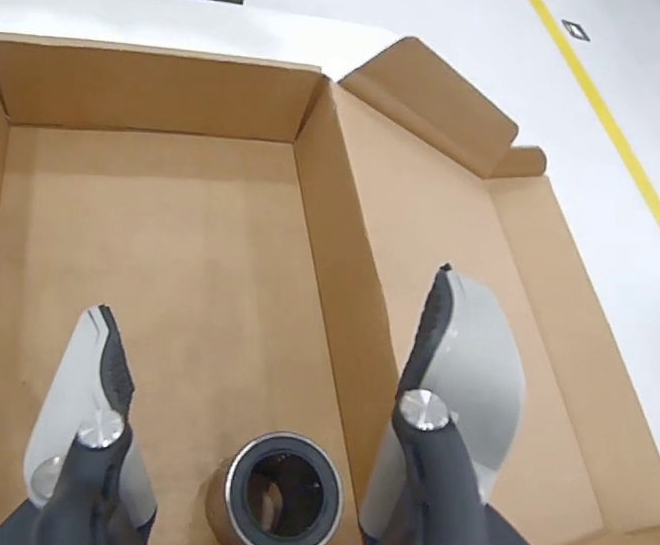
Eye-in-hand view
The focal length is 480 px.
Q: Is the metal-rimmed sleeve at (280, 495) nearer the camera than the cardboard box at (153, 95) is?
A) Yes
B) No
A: A
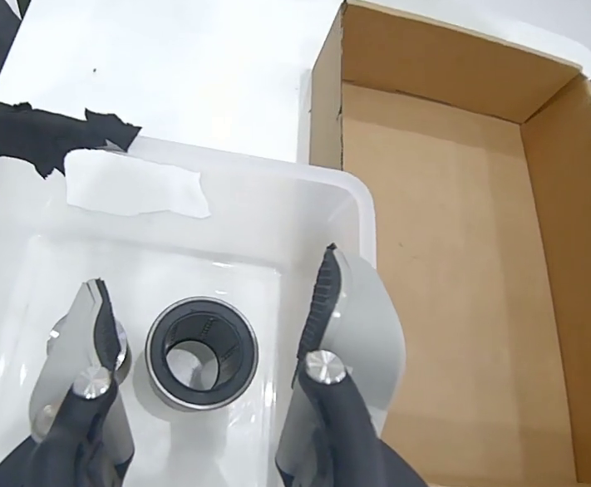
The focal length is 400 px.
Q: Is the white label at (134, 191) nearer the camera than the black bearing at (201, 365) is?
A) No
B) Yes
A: B
